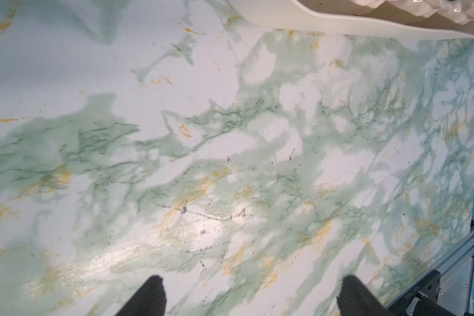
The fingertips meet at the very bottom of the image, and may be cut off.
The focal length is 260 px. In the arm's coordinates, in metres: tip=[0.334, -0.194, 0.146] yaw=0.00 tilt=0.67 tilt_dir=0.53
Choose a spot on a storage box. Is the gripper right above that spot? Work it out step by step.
Storage box: pixel (249, 2)
Where the gripper would land: (150, 190)
Gap right in the image ≈ 0.064 m
Gap up in the image ≈ 0.128 m
Image right, in the arm's axes = (cos(yaw), sin(yaw)) = (cos(0.00), sin(0.00)) = (1.000, 0.000)
Image up, in the arm's axes = (-sin(yaw), cos(yaw)) = (0.000, 1.000)
Move = gap right · image right + gap up · image up = 0.064 · (1.000, 0.000) + 0.128 · (0.000, 1.000) = (0.064, 0.128) m
Target = tip + move = (0.334, -0.194) + (0.064, 0.128) = (0.398, -0.066) m
Length of the move = √(0.064² + 0.128²) = 0.143 m
Lined up (within 0.02 m)? 0.143 ≥ 0.02, so no
